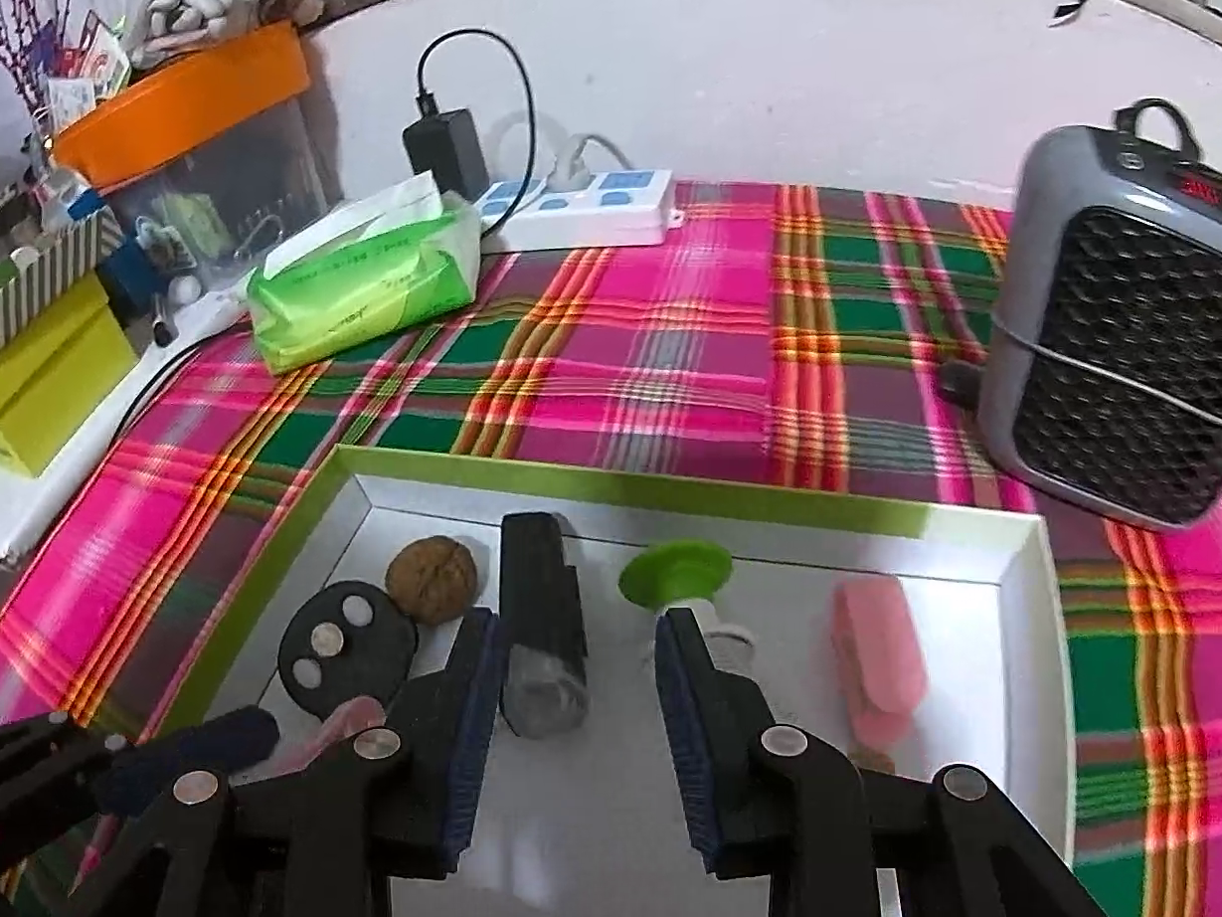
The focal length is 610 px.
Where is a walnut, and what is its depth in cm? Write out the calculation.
Location: (434, 579)
Edges: (402, 611), (467, 547)
Apparent span = sqrt((467 - 402)^2 + (611 - 547)^2) = 91 px
Actual span: about 2.9 cm
Depth = focal length * actual span / apparent span = 610 * 2.9 / 91 = 19.4 cm
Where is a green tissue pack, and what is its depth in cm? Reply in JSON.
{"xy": [364, 283], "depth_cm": 31.6}
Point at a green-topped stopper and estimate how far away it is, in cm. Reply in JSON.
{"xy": [677, 577], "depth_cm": 16.3}
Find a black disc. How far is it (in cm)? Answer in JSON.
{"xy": [346, 651], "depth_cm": 17.4}
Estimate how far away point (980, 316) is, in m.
0.261
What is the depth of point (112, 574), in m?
0.244
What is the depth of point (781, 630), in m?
0.171
